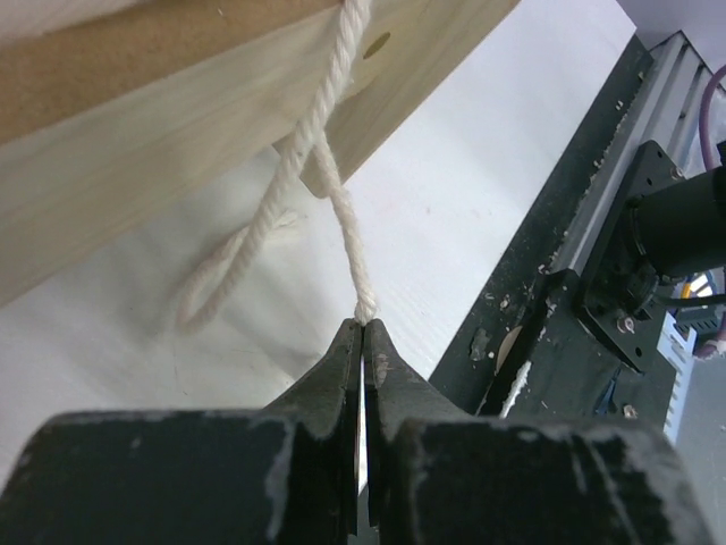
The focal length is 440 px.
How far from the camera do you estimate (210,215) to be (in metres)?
0.189

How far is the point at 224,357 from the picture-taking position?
0.580 ft

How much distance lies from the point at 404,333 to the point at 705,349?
0.883 feet

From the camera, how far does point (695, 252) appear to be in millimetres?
277

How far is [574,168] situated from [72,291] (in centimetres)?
34.2

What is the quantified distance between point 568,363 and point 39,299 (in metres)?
0.261

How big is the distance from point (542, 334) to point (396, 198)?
0.117 meters

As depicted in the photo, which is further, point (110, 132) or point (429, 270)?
point (429, 270)

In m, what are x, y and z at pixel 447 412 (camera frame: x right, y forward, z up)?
(0.013, 0.076, -0.024)

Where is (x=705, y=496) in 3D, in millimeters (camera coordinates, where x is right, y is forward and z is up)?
(222, 291, -150)

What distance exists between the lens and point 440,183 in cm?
25.8

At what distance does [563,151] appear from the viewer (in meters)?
0.326

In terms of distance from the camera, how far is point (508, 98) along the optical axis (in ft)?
1.022

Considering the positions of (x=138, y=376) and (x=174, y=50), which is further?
(x=138, y=376)

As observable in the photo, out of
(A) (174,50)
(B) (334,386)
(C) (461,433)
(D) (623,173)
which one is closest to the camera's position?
(C) (461,433)

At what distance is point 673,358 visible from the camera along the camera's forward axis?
0.310 meters

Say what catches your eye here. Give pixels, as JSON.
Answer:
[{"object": "white cord", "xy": [340, 216]}]

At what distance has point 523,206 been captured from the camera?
288 millimetres
